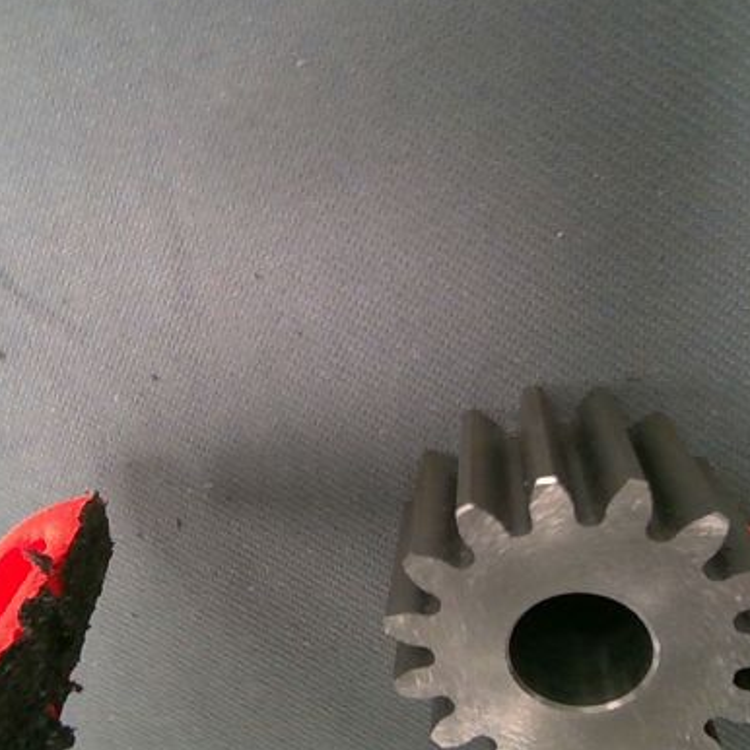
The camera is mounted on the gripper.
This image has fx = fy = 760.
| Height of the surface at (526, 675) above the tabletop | 2.2cm |
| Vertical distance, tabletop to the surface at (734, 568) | 2.2cm |
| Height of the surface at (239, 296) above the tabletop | 0.0cm |
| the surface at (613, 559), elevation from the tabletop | 2.3cm |
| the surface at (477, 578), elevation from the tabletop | 2.3cm |
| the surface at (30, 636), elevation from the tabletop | 4.0cm |
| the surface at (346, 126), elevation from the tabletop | 0.0cm |
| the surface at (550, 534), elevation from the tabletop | 2.3cm |
